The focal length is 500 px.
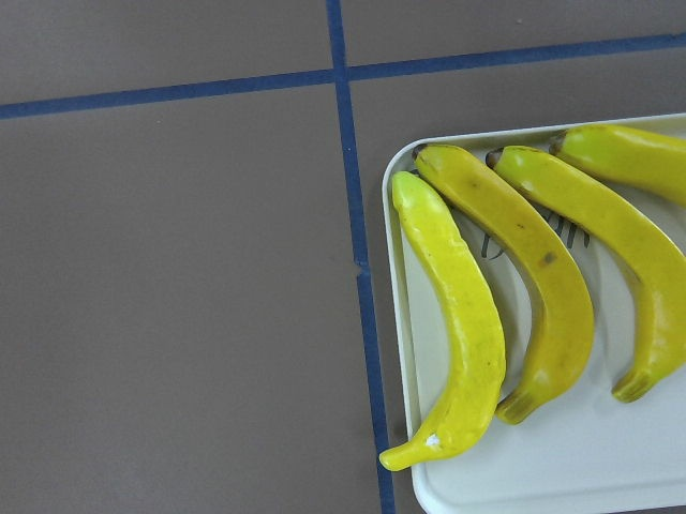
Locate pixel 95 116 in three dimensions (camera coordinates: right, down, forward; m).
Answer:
(-0.174, -0.101, 0.349)

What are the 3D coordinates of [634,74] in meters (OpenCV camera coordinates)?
(0.203, -0.130, 0.347)

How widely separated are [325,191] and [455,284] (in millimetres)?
110

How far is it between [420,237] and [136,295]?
7.93 inches

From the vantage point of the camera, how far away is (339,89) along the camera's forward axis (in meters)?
0.348

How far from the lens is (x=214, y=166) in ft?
1.145

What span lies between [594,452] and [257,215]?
28.8cm

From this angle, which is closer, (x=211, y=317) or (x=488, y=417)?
(x=488, y=417)

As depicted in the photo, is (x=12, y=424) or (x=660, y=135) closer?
(x=660, y=135)

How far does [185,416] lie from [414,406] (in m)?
0.160

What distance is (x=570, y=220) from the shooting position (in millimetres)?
324

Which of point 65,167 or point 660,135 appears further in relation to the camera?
point 65,167

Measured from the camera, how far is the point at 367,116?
348 millimetres

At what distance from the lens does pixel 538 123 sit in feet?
1.144

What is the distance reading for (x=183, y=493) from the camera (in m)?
0.352

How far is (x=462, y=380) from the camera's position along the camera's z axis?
0.322m

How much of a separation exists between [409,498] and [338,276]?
0.541 ft

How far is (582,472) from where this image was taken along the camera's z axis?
34.8cm

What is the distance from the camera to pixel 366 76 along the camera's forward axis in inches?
13.69

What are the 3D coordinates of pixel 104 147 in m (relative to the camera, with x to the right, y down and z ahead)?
(-0.168, -0.079, 0.349)

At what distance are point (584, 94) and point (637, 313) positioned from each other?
0.515 feet
